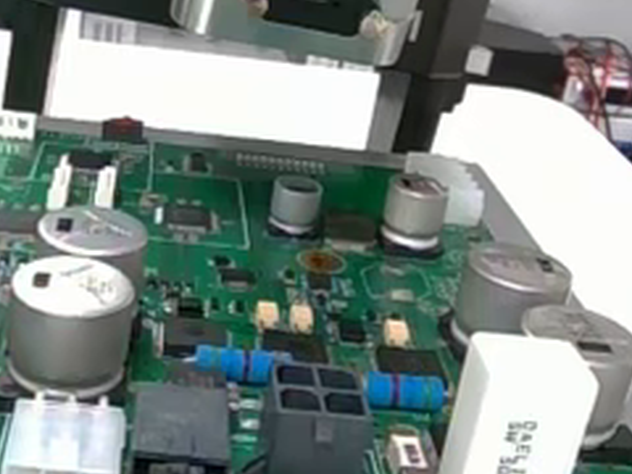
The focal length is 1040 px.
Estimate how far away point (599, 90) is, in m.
2.65
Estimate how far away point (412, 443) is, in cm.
14.9
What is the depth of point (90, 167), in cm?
24.4
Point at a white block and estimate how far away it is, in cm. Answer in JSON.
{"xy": [514, 433], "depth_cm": 13.2}
